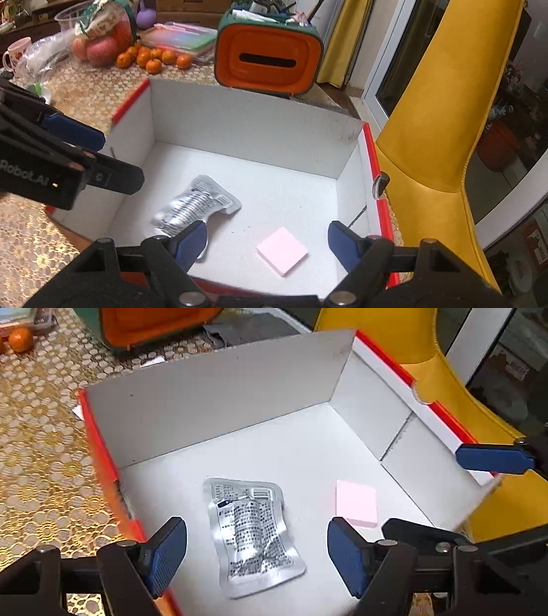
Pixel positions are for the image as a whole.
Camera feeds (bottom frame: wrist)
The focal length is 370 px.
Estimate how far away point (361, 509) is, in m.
0.335
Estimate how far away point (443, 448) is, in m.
0.315
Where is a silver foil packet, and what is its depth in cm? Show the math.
Position in the image: (254, 537)
Endpoints: (213, 541), (284, 522)
Size in pixels = √((284 − 213)² + (541 − 522)²) = 73 px
Real size ≈ 6.0 cm
Distance = focal length × real size / size in pixels = 370 × 6.0 / 73 = 30.4 cm
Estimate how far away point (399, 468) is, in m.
0.371
